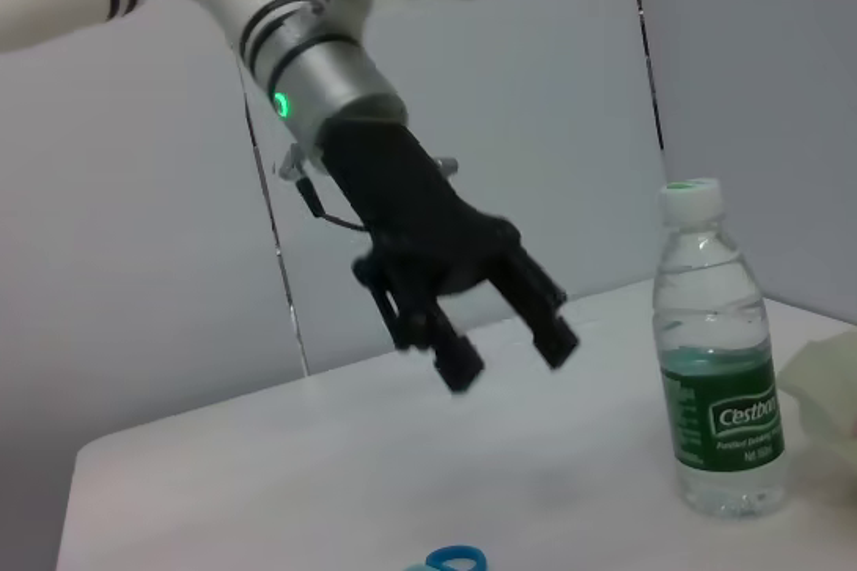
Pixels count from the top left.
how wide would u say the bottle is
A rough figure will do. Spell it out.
Six centimetres.
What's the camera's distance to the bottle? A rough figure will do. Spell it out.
Fifty centimetres.
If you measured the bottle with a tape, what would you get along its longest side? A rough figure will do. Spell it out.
Eighteen centimetres.
